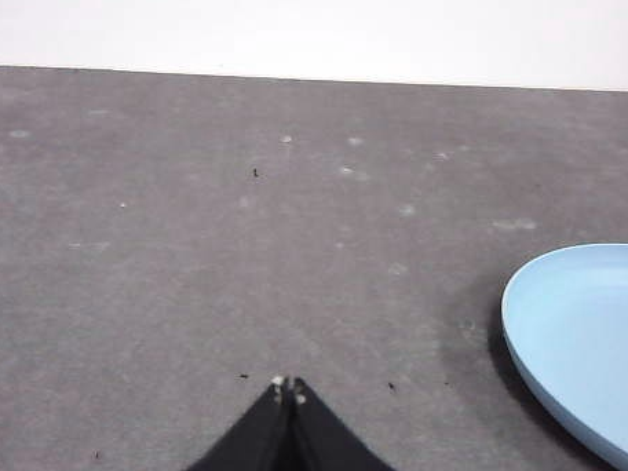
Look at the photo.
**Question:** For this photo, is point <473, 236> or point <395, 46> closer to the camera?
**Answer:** Point <473, 236>.

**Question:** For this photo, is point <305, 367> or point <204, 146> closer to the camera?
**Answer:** Point <305, 367>.

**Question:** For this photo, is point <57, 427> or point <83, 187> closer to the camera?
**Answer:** Point <57, 427>.

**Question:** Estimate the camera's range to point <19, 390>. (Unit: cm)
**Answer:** 27.9 cm.

